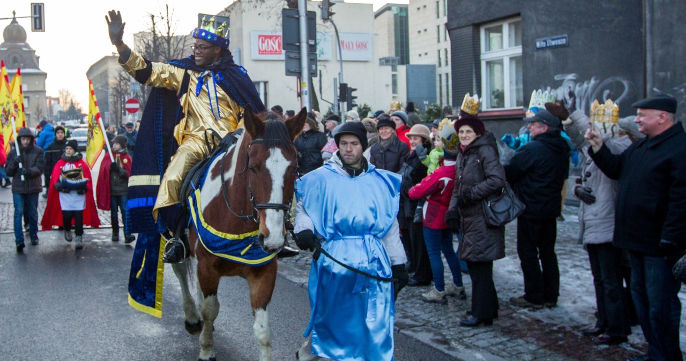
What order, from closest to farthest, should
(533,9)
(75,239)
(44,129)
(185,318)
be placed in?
(185,318)
(75,239)
(533,9)
(44,129)

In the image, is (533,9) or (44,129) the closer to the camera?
(533,9)

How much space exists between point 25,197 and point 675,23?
35.7 feet

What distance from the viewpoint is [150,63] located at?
5.68m

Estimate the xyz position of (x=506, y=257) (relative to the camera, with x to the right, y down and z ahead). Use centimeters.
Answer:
(223, 105, 907)

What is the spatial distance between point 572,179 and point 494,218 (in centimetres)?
791

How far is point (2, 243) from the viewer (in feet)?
37.3

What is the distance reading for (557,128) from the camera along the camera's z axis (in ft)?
21.9

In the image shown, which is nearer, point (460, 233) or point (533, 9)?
point (460, 233)

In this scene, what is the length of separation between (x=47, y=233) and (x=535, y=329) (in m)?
9.77

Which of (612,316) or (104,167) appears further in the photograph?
(104,167)

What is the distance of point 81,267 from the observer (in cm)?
952

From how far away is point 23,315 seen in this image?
6.99m

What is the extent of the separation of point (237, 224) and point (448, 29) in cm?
1221

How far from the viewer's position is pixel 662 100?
15.8 feet

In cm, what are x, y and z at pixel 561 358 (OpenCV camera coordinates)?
(175, 142, 532)

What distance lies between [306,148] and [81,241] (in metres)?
4.05

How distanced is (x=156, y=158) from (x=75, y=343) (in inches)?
71.8

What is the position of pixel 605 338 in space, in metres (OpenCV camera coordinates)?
(2.22, 1.34, 5.64)

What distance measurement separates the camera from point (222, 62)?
572 centimetres

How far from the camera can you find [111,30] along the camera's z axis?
5457mm

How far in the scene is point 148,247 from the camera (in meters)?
6.27

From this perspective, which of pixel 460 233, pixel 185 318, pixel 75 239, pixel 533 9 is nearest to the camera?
pixel 185 318
